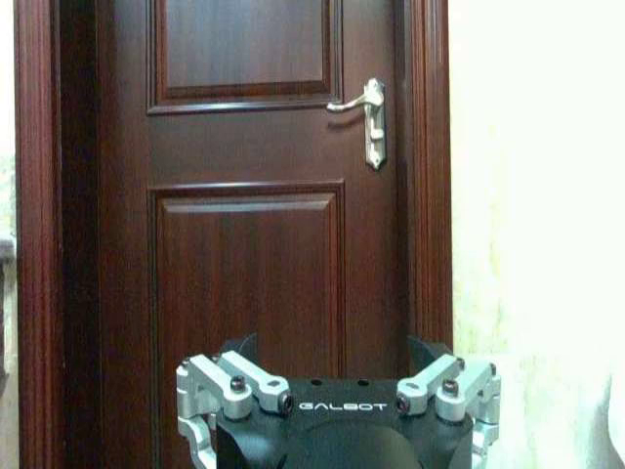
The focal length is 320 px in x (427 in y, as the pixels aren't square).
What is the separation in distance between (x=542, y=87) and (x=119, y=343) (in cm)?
94.0

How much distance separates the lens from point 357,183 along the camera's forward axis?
0.686 m

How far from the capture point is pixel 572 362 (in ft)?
1.888

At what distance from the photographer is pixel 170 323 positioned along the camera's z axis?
2.280ft

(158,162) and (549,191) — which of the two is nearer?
(549,191)

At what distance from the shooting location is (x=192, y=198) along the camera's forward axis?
69.7cm

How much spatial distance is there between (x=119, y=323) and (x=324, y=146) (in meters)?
0.538

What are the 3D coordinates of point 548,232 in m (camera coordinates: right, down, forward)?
(0.421, -0.011, 0.581)

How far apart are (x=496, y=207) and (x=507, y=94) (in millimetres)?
159

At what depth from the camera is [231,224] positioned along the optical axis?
0.694 m

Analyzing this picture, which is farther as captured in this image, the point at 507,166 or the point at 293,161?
the point at 293,161

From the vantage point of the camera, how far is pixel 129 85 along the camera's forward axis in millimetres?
701

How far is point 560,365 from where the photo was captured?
576 mm

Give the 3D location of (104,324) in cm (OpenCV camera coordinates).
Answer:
(-47.1, 14.0, 69.2)

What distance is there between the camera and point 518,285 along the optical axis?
0.580 m

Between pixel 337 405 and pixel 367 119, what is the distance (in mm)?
607

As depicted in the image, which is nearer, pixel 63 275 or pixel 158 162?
pixel 63 275
